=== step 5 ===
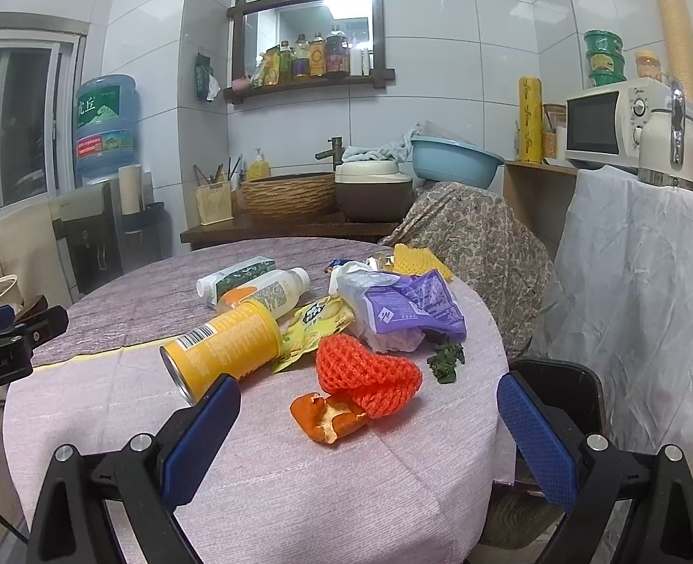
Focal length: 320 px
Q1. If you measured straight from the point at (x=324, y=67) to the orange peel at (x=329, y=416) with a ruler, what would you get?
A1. 132 cm

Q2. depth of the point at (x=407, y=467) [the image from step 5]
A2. 21 cm

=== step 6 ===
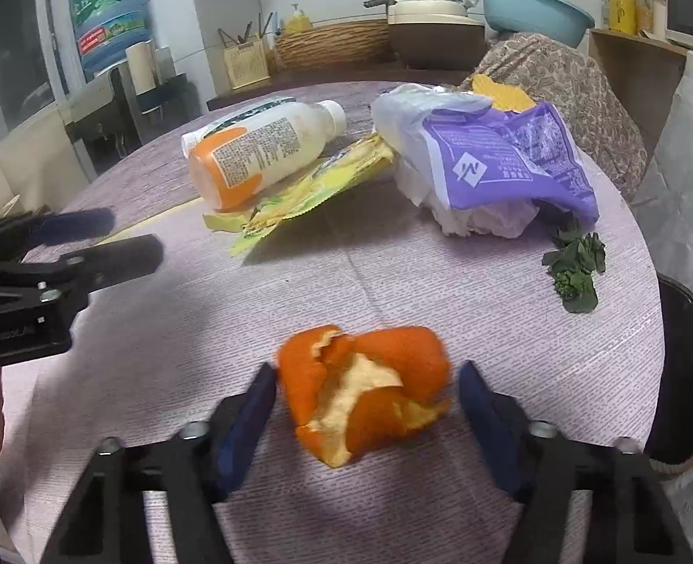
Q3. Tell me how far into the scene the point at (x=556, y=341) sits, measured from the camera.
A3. 12 cm

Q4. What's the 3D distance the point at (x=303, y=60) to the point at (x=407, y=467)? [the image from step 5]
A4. 142 cm

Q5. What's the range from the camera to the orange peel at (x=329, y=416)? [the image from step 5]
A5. 24 cm

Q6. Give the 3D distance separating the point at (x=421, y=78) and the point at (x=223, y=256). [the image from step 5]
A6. 111 cm

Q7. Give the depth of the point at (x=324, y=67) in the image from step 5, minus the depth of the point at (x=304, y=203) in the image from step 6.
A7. 94 cm

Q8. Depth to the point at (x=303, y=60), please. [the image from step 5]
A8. 111 cm

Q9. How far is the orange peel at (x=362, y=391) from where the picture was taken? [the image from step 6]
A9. 10 cm

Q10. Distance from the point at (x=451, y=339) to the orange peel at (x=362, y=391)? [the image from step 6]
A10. 6 cm

